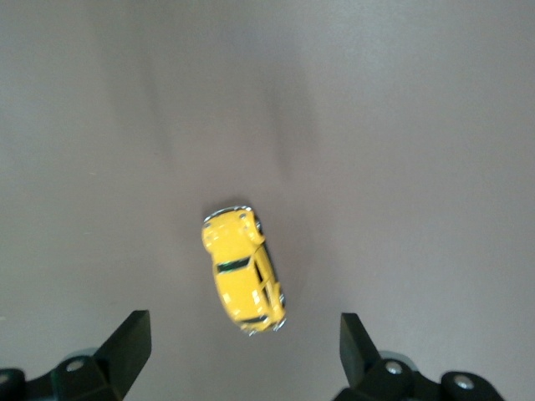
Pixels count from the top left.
How big is the sideways gap from the hand to the car at pixel x=242, y=270, and which way? left: 0.9 cm
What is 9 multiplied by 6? It's 54
How far does the TCP still need to travel forward to reach the level of the car at pixel x=242, y=270? around 8.6 cm
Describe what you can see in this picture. A small yellow toy car sits on a plain grey surface, with the two black fingers of my gripper at the bottom edge of the view.
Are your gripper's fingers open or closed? My gripper's fingers are open, with a wide gap between them.
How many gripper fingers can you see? Two fingers
